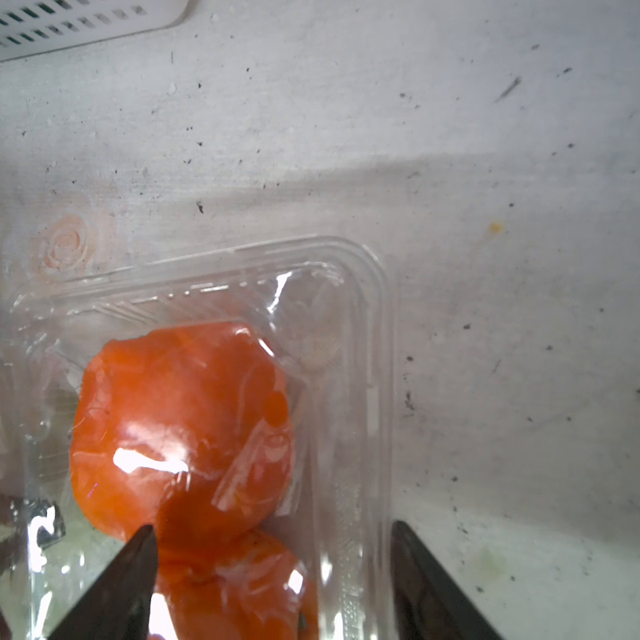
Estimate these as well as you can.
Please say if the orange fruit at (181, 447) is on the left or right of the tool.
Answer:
Left
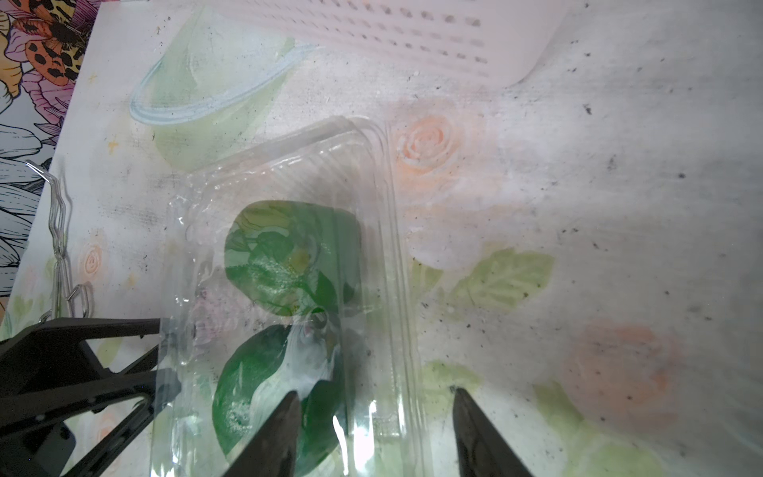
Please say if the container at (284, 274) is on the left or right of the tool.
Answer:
Left
